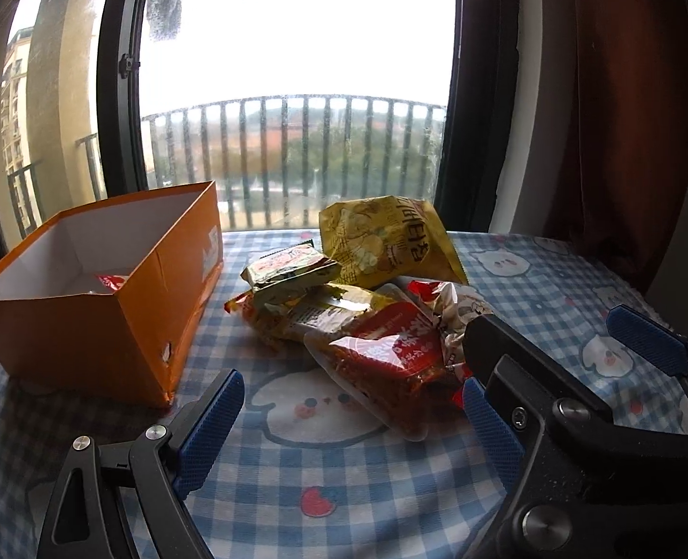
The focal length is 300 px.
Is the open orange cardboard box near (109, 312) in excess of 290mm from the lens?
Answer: No
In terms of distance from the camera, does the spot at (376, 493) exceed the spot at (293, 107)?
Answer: No
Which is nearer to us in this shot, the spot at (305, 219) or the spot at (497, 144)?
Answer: The spot at (497, 144)
